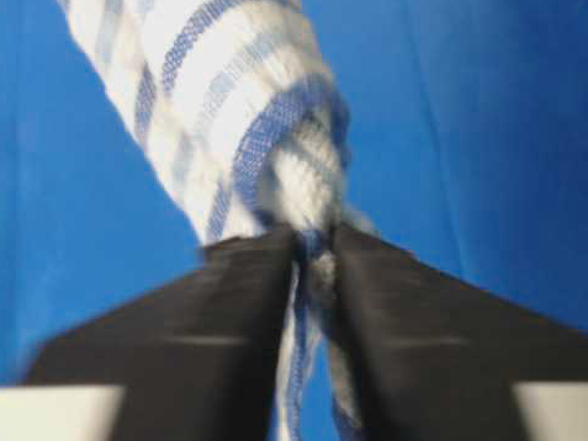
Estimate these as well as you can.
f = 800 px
From where this photo was taken, how far away is the point at [32, 270]? -> ~49.0 cm.
From where this photo was taken, how far away is the point at [10, 97]? -> ~54.2 cm.
From where this photo was taken, how far away is the point at [333, 5]? -> ~59.5 cm.
From where this photo was taken, how far away is the point at [90, 89]? -> ~54.9 cm.
